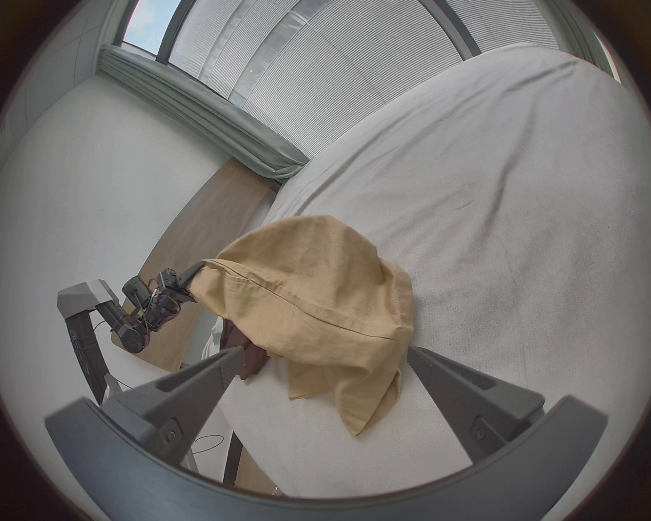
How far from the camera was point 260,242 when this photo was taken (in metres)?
0.285

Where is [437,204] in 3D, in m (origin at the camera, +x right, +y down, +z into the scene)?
(0.168, -0.085, 0.228)

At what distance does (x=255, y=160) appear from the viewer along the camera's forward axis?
112.3cm

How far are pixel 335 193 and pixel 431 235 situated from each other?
1.180 ft

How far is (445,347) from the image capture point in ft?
0.470

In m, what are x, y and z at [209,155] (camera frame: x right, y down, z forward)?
(-0.879, -0.798, 1.063)

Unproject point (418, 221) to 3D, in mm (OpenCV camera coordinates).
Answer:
(140, -60, 243)

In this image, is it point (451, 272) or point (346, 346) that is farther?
point (451, 272)

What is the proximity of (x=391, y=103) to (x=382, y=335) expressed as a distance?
1080 mm

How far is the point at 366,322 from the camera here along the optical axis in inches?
5.57

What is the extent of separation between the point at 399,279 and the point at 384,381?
10.0 centimetres

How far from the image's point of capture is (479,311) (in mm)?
133

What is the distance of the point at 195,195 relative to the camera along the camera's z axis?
914 mm

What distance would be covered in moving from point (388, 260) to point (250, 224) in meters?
1.181

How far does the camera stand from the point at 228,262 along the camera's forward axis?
0.294 meters

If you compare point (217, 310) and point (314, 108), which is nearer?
point (217, 310)

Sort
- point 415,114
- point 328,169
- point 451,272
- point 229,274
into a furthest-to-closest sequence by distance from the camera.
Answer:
1. point 328,169
2. point 415,114
3. point 229,274
4. point 451,272

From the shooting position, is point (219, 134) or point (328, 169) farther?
point (219, 134)

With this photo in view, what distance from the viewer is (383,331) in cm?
13.5

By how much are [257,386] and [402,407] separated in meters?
0.313

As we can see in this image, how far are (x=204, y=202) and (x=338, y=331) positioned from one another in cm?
119.7

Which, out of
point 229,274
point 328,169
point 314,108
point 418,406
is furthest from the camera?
point 314,108

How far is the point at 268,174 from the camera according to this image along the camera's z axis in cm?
121.8
